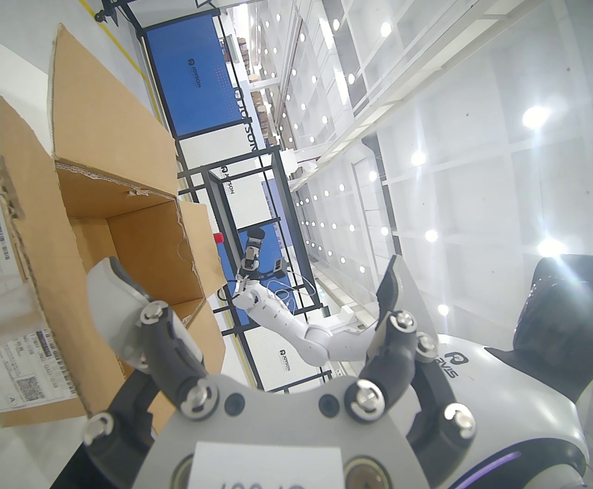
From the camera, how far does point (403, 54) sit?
3270 mm

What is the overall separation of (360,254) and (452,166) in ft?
10.52

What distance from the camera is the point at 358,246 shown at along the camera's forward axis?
6.24 metres

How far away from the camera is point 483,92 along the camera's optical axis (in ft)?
9.07

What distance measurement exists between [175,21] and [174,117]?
4.171ft

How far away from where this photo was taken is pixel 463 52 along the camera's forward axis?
2667mm

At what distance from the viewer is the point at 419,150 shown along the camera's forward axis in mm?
3978

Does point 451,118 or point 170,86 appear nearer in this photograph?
point 170,86

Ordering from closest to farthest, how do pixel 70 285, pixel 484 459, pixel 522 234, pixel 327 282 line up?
pixel 70 285
pixel 484 459
pixel 522 234
pixel 327 282

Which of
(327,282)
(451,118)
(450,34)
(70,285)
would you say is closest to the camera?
(70,285)

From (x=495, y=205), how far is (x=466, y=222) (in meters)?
0.51

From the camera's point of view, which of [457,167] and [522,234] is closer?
[522,234]

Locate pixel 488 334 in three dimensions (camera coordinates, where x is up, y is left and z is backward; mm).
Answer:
(-1503, -3604, -3670)

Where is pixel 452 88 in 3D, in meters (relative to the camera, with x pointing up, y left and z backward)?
(2.403, -2.548, -3.113)

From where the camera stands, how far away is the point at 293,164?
19.902 feet

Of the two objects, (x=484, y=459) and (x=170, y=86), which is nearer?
(x=484, y=459)

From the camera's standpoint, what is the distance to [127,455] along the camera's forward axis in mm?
60

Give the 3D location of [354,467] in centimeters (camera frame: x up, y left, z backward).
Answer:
(-5.0, -1.6, -4.8)

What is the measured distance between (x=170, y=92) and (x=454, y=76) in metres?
4.04

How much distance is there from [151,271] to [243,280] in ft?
0.98

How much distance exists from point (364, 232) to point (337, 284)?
2.10m

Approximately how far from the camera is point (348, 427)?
54 mm

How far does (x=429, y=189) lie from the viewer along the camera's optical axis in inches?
157.21
